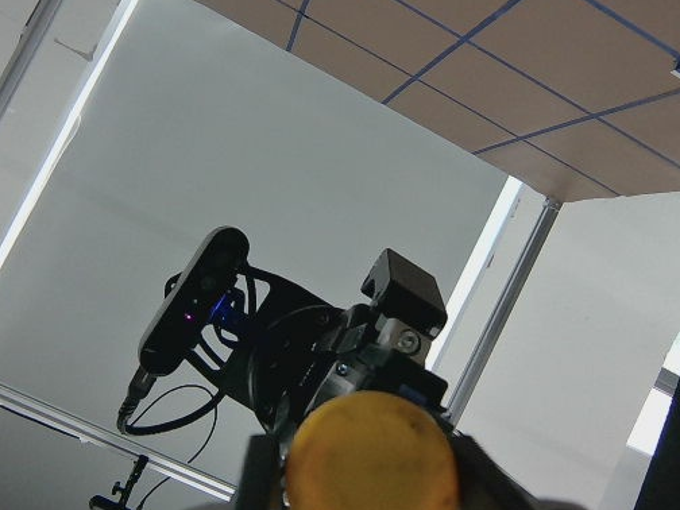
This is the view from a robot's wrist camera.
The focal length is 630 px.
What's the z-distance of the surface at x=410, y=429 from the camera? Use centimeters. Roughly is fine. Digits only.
14
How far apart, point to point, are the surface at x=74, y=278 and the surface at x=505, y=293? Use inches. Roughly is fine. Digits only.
59
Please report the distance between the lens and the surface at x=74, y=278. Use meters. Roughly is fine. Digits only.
2.22
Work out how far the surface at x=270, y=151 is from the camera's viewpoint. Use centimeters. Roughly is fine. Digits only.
229
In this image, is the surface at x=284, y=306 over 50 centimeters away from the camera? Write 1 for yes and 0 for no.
0
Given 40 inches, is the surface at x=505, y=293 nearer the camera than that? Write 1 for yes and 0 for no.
0
